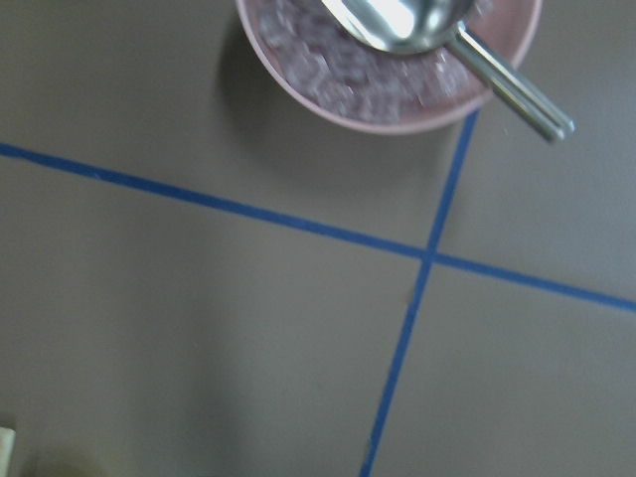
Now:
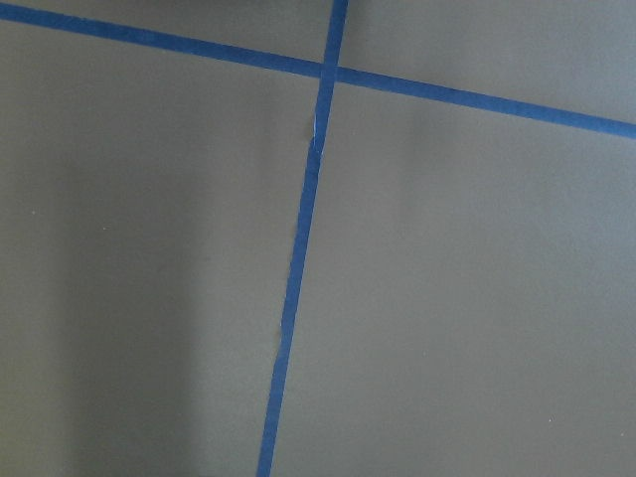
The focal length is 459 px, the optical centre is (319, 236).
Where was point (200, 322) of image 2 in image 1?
[311, 435]
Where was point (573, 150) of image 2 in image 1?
[603, 321]
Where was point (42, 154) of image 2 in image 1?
[209, 303]
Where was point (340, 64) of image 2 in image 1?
[437, 250]
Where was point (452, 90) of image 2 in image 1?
[518, 274]
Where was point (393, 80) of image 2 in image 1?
[475, 264]
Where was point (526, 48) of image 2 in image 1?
[575, 245]
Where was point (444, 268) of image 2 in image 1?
[499, 404]
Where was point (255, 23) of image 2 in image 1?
[379, 217]
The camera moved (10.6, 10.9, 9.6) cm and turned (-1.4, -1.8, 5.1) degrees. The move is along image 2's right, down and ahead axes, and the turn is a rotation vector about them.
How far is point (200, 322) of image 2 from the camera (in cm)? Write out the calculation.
In image 1: (311, 435)
Lens distortion: small
Without the rotation = (311, 435) rotated by (1.4, 1.8, -5.1) degrees = (342, 421)
Parallax in x = 342 - 200 = 142 px
Pixels from centre = 342 - 319 = 23 px
Depth = (focal length × move right - pixels from centre × move ahead) / parallax = (459 × 10.6 - 23 × 9.6) / 142 = (4865.4 - 220.8) / 142 = 4644.6 / 142 = 32.7 cm
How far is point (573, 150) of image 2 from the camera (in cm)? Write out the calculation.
In image 1: (603, 321)
Lens distortion: small
Without the rotation = (603, 321) rotated by (1.4, 1.8, -5.1) degrees = (628, 284)
Parallax in y = 284 - 150 = 134 px
Pixels from centre = 284 - 236 = 48 px
Depth = (focal length × move down - pixels from centre × move ahead) / parallax = (459 × 10.9 - 48 × 9.6) / 134 = (5003.1 - 460.8) / 134 = 4542.3 / 134 = 33.9 cm
